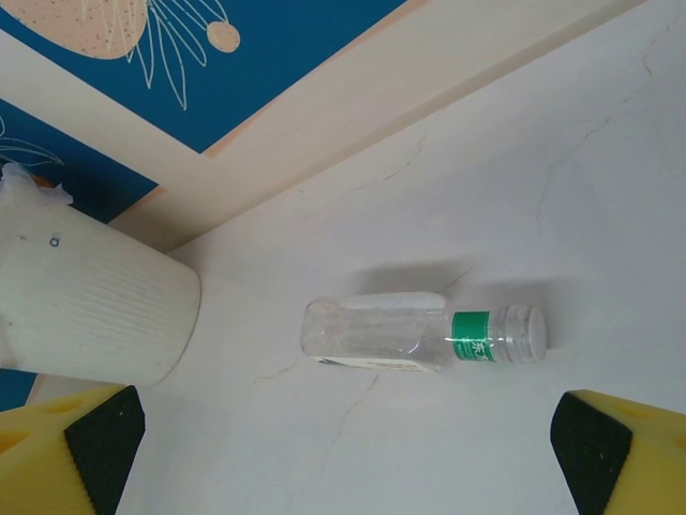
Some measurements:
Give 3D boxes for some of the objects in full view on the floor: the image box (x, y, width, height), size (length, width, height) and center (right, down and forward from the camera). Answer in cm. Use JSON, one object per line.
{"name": "clear plastic bottle", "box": [301, 293, 246, 78], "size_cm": [19.9, 6.9, 6.4], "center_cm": [6.1, 6.1, 35.1]}

